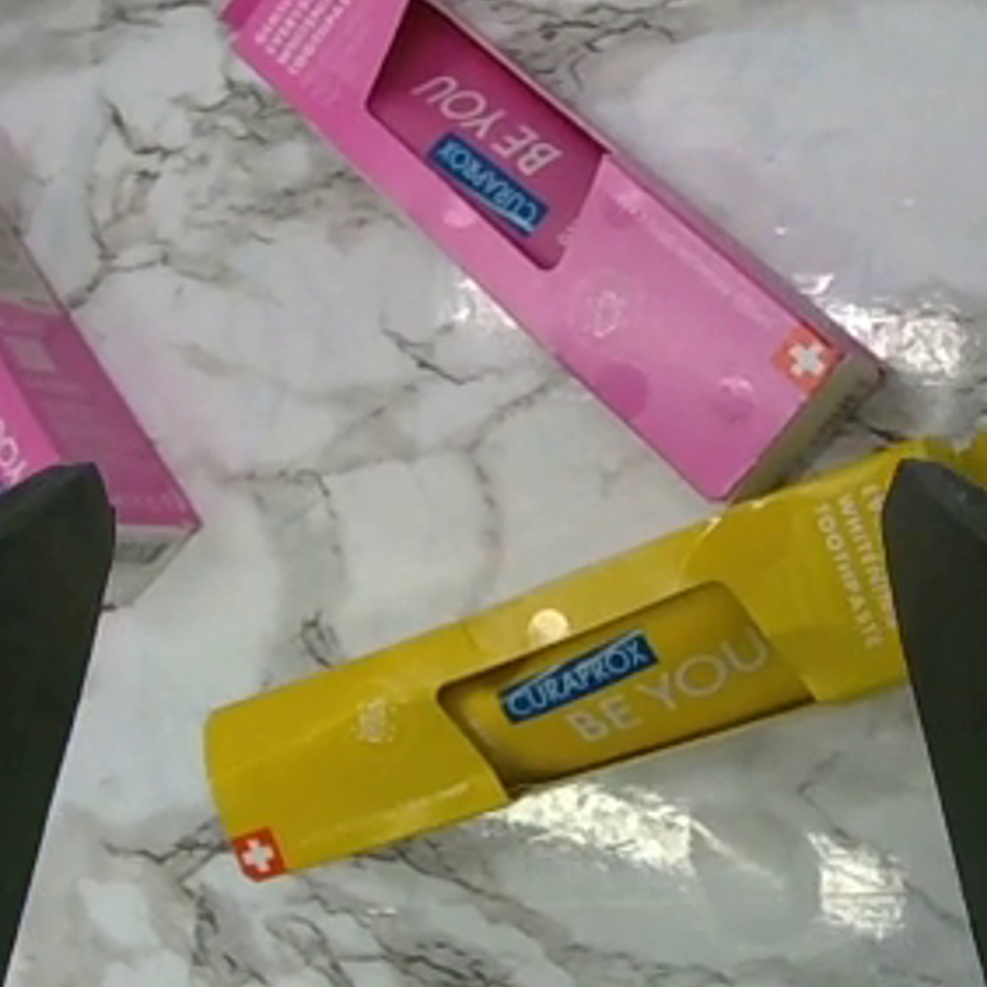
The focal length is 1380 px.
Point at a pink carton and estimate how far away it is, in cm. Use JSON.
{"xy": [712, 358], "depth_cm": 25.1}
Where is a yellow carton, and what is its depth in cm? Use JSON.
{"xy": [757, 614], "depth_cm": 23.7}
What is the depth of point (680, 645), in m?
0.25
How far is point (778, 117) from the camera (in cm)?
28.8
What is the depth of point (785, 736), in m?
0.27
